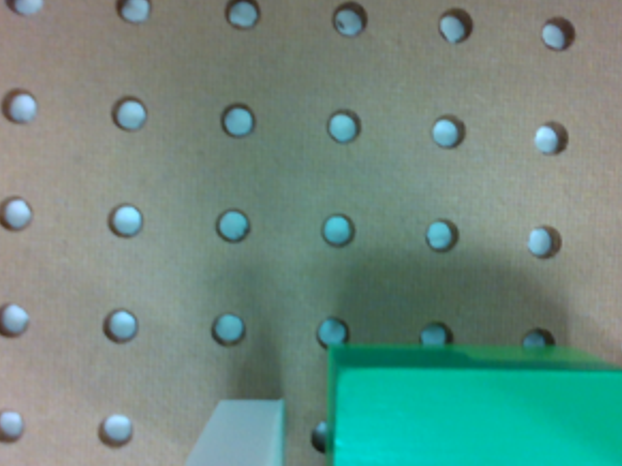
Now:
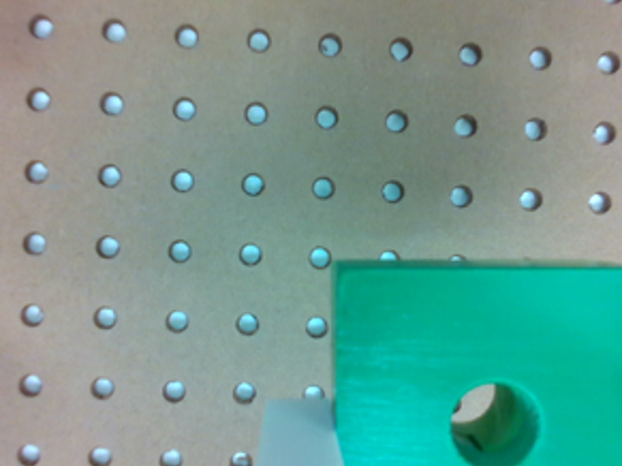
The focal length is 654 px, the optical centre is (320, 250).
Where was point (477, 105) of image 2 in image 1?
[568, 108]
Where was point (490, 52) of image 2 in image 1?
[586, 31]
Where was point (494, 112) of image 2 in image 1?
[593, 118]
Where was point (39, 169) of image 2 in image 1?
out of view
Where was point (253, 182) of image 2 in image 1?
[234, 222]
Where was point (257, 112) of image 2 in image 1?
[240, 118]
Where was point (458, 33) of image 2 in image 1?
[540, 2]
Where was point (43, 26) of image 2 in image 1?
out of view
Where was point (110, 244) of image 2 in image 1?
[19, 315]
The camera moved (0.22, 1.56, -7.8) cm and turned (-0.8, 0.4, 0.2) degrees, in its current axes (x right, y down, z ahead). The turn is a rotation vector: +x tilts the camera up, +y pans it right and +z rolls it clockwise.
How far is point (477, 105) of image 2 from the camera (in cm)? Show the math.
Match in image 1: (568, 108)
Lens distortion: small
With the camera's turn undone = (568, 108) rotated by (0.8, -0.4, -0.2) degrees = (563, 98)
Disparity in x = 563 - 477 = 86 px
Pixels from centre = 563 - 320 = 243 px
Depth = (focal length · move right - pixels from centre · move ahead) / disparity = (654 · 0.22 - 243 · (-7.8)) / 86 = (143.88 - (-1895.4)) / 86 = 2039.28 / 86 = 23.7 cm
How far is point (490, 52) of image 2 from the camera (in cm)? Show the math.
Match in image 1: (586, 31)
Lens distortion: small
With the camera's turn undone = (586, 31) rotated by (0.8, -0.4, -0.2) degrees = (581, 21)
Disparity in x = 581 - 490 = 91 px
Pixels from centre = 581 - 320 = 261 px
Depth = (focal length · move right - pixels from centre · move ahead) / disparity = (654 · 0.22 - 261 · (-7.8)) / 91 = (143.88 - (-2035.8)) / 91 = 2179.68 / 91 = 24.0 cm
